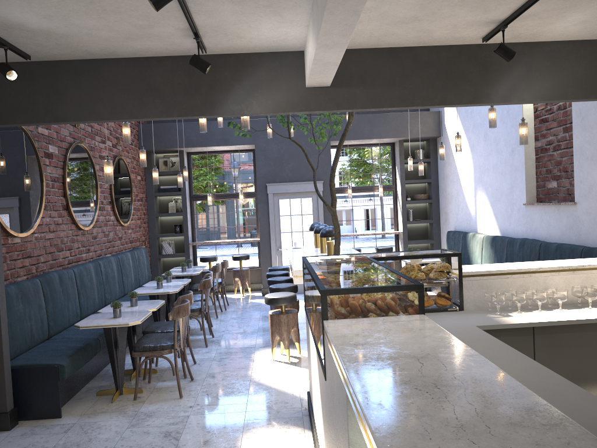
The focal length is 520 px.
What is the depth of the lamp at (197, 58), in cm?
375.2
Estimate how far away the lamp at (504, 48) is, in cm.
384.7
